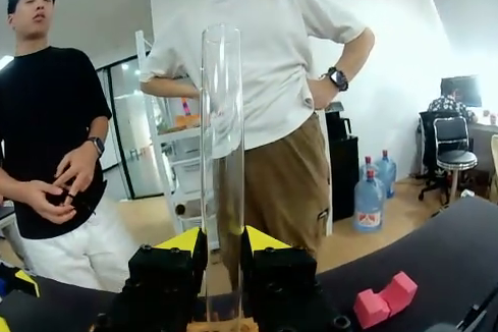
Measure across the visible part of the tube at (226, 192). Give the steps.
Real size ≈ 1.9 cm
Opposite edges: (202, 192), (243, 192)
Size in pixels = 243 - 202 = 41 px
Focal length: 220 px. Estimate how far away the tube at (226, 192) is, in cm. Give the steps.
Depth = focal length * real size / size in pixels = 220 * 1.9 / 41 = 10.2 cm
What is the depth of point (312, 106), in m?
0.540
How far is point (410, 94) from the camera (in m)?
1.594
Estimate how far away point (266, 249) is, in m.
0.081
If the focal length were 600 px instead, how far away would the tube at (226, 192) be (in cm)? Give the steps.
Depth = focal length * real size / size in pixels = 600 * 1.9 / 41 = 27.8 cm
